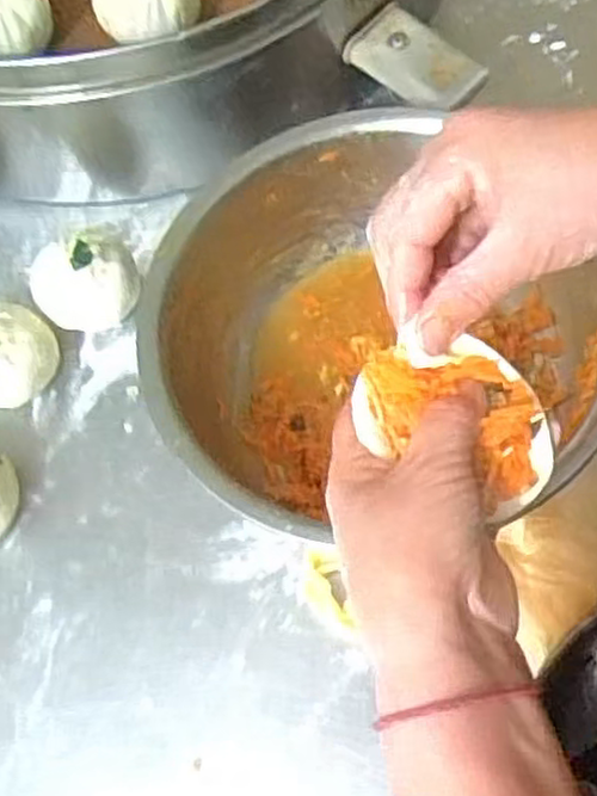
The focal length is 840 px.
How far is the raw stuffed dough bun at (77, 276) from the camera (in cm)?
50.4
